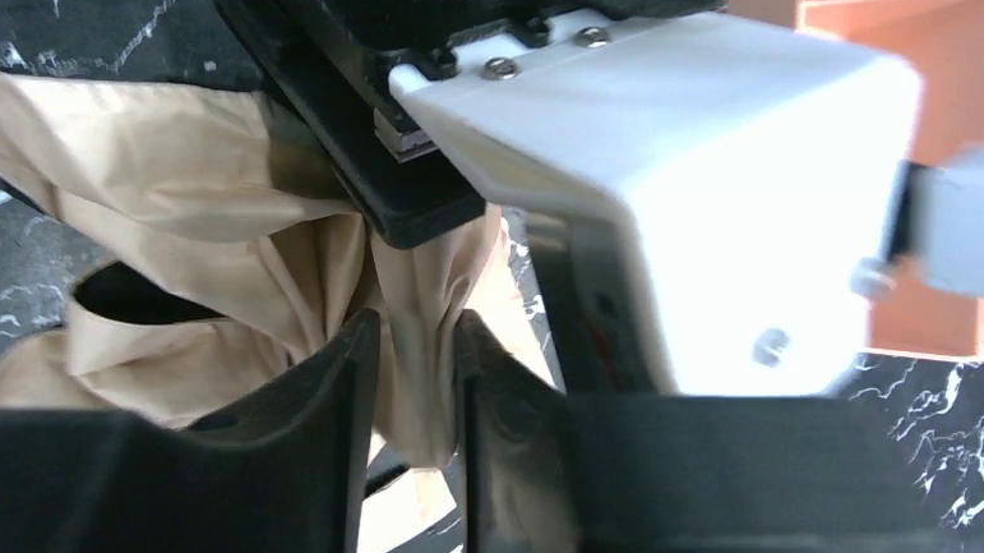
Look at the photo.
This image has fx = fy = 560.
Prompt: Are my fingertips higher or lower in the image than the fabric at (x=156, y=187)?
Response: Lower

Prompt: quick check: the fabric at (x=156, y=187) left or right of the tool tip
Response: Left

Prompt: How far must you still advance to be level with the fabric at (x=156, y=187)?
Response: About 24 millimetres

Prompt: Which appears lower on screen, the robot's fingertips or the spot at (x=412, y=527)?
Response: The spot at (x=412, y=527)

